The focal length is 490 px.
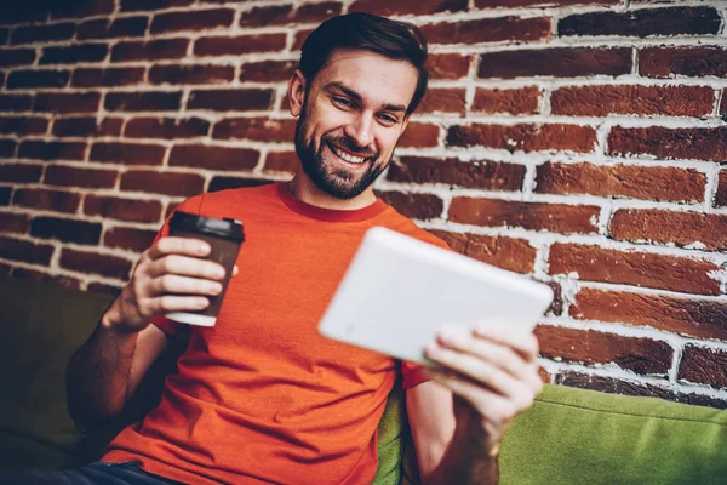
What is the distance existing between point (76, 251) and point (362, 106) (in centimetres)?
110

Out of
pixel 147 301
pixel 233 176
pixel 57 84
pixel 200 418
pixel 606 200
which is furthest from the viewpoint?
pixel 57 84

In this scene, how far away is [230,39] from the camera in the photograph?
150cm

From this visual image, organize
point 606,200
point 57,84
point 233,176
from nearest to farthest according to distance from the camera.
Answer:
1. point 606,200
2. point 233,176
3. point 57,84

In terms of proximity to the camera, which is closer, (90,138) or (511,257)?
(511,257)

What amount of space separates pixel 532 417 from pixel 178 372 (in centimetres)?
73

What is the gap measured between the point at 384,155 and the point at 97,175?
1036 millimetres

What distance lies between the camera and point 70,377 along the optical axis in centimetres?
95

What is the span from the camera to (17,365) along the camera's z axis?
130 cm

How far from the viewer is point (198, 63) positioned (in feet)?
5.05

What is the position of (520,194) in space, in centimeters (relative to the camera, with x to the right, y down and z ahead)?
(36, -11, 114)

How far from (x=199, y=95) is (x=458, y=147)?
830 millimetres

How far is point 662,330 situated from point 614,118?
462mm

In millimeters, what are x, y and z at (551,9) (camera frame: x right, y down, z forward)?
(445, -550, 1165)

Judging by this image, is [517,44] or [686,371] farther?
[517,44]

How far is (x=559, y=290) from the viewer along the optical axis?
109 cm

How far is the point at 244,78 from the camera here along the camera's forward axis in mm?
1467

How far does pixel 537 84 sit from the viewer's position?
3.79 ft

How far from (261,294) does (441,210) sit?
0.49m

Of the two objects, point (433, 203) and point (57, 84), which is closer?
point (433, 203)

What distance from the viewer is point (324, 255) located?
1.03 metres

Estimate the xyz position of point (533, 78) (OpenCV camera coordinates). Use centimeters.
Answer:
(40, -39, 116)

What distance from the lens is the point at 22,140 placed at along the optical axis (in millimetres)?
1771
